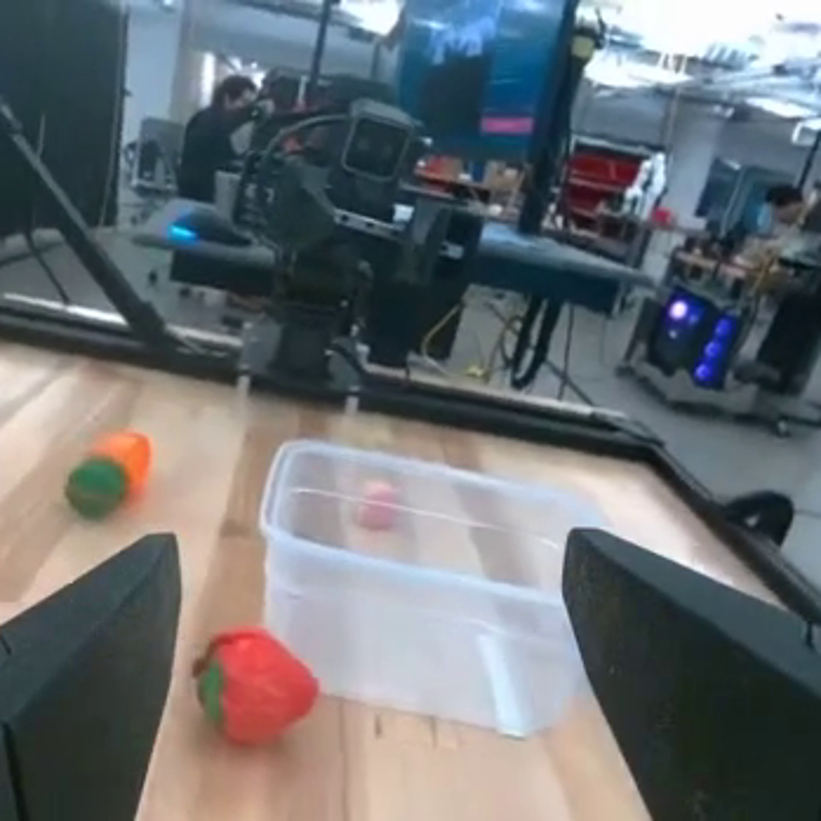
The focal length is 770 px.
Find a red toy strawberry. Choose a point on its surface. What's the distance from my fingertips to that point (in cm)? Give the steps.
Where the fingertips would meet: at (375, 560), depth ≈ 10.9 cm
Red toy strawberry: at (259, 690), depth ≈ 30.9 cm
Forward = object depth − fingertip depth = 30.9 − 10.9 = 20.0 cm
Right of the fingertips ≈ -2.7 cm
Down from the fingertips ≈ 8.7 cm
Distance = √(forward² + right² + down²) = √(20.0² + (-2.7)² + 8.7²) = 22.0 cm
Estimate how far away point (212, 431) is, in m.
0.639
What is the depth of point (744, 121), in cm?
430.9
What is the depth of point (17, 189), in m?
0.720
